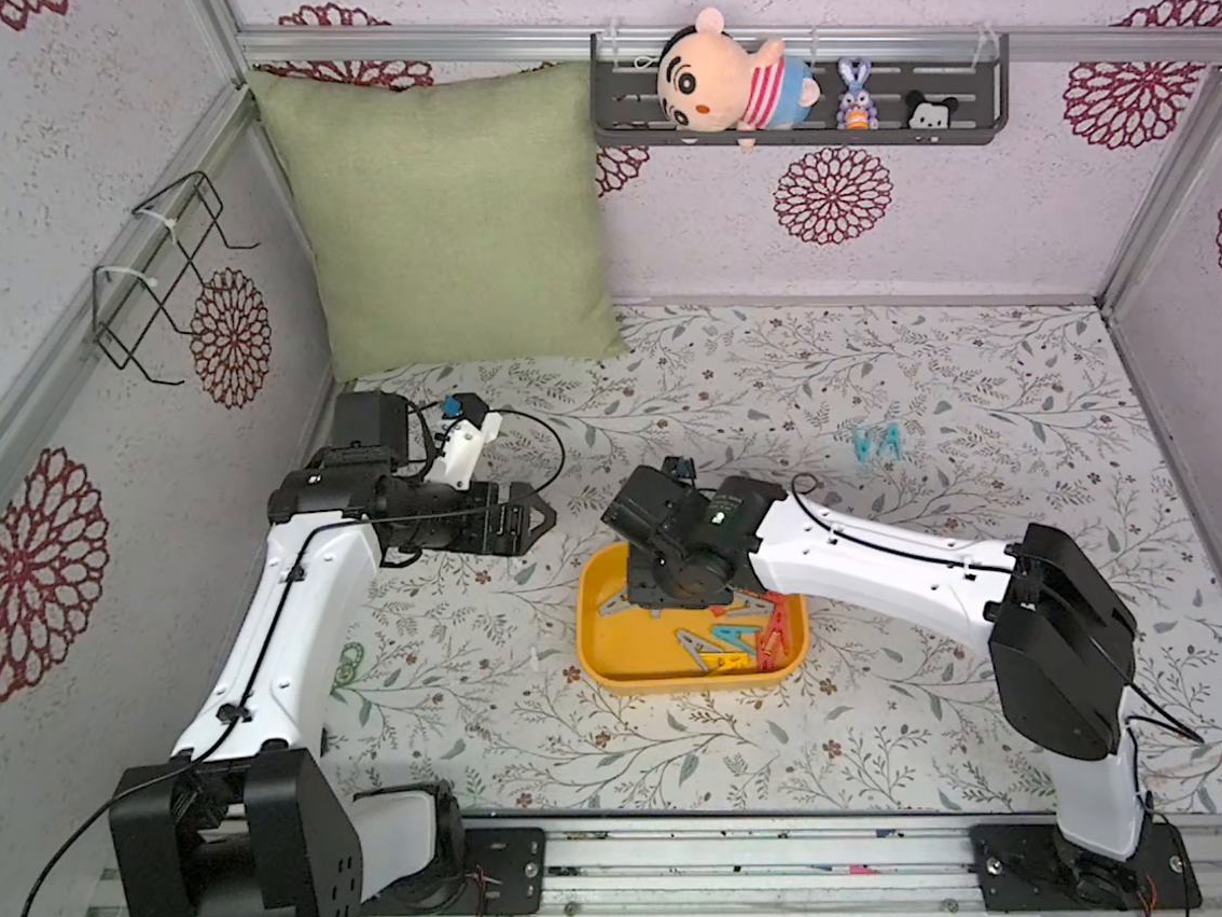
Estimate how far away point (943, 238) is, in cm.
121.1
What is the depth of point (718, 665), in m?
0.877
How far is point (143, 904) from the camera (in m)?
0.400
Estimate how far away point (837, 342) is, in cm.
120.8
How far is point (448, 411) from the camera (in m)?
0.756
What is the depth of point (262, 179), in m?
1.049
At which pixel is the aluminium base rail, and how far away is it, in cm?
(1033, 861), 75.8 cm
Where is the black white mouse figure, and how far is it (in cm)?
(924, 113), 93.6 cm
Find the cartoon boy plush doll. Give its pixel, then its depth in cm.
(710, 80), 86.2 cm
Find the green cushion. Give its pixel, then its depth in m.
(455, 222), 0.990 m
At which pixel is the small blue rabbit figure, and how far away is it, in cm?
(858, 109), 92.0 cm
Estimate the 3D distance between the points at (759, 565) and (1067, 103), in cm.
80.4
